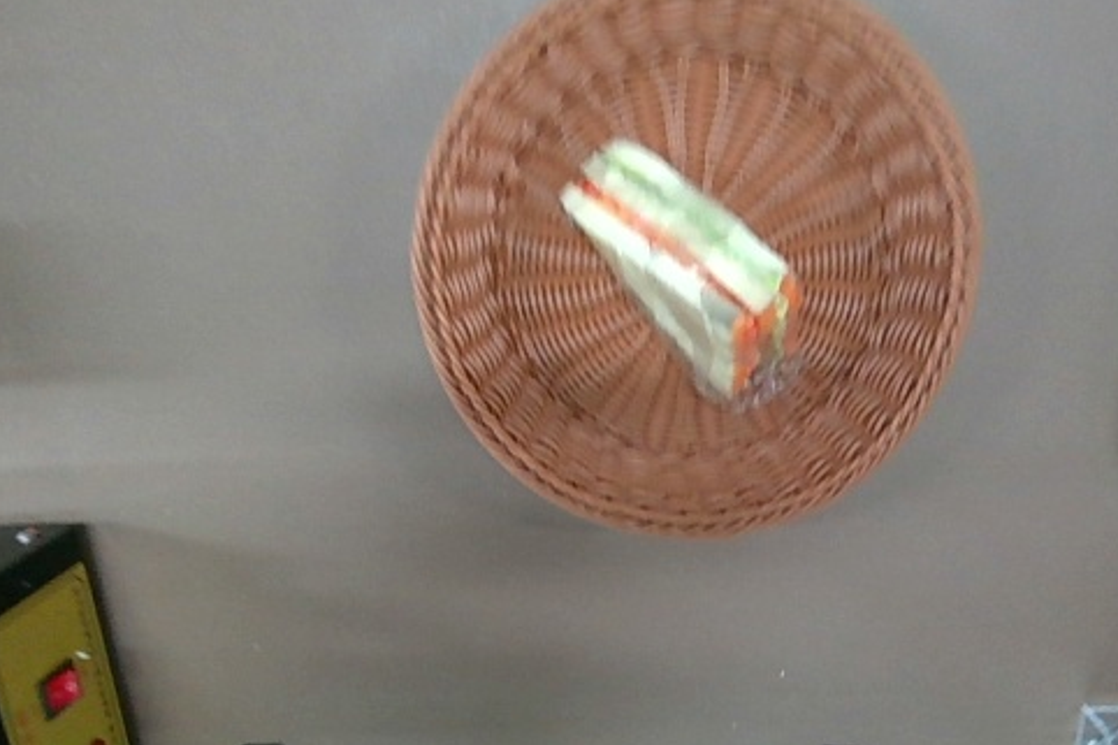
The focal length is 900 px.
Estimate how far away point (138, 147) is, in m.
0.503
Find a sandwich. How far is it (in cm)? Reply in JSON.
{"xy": [685, 298], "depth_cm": 41.3}
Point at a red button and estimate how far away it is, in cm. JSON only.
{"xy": [54, 690], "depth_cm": 52.6}
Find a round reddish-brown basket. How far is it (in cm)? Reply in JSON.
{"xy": [553, 425], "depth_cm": 52.0}
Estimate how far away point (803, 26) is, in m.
0.444
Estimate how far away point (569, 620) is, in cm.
58.8
